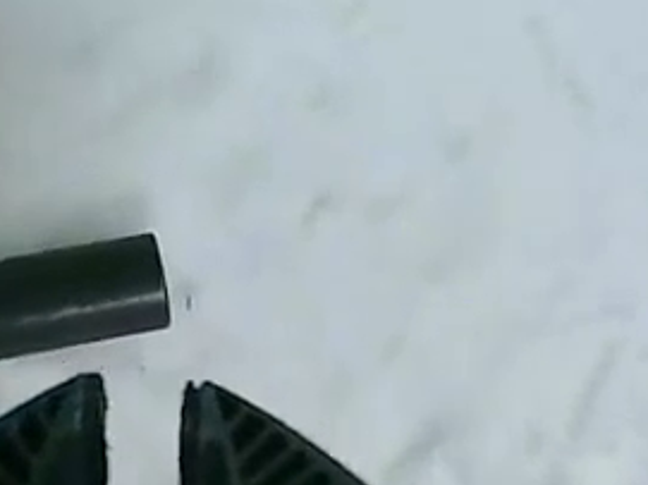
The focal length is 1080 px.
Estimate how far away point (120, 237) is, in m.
0.20
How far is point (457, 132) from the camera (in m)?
0.21
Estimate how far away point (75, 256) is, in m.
0.19
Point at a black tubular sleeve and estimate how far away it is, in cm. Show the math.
Location: (70, 299)
Edge pixels: (60, 249), (78, 345)
Apparent span = √((78 − 60)² + (345 − 249)²) = 98 px
Real span ≈ 1.8 cm
Distance = focal length × real span / apparent span = 1080 × 1.8 / 98 = 19.8 cm
